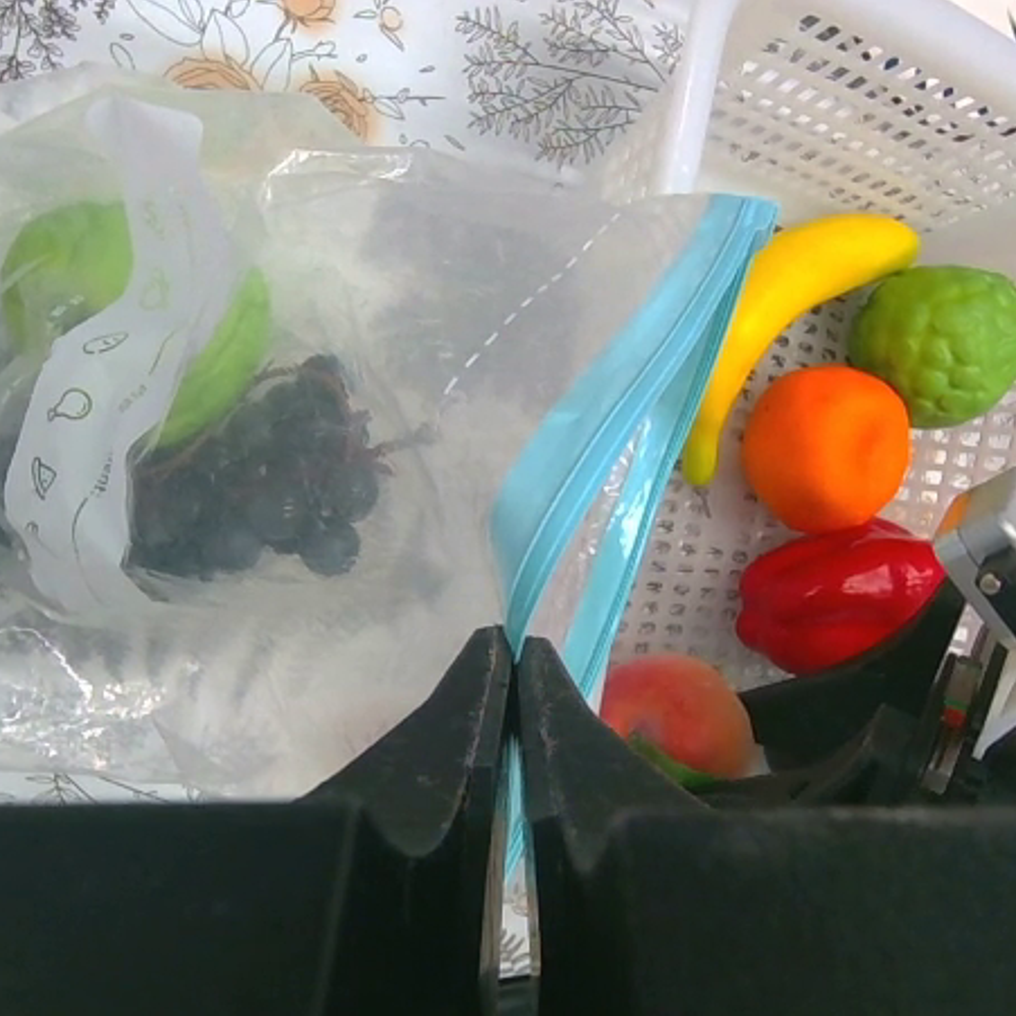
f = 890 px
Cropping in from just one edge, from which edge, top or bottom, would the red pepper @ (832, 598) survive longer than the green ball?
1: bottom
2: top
2: top

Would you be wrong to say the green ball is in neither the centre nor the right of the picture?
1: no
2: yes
2: yes

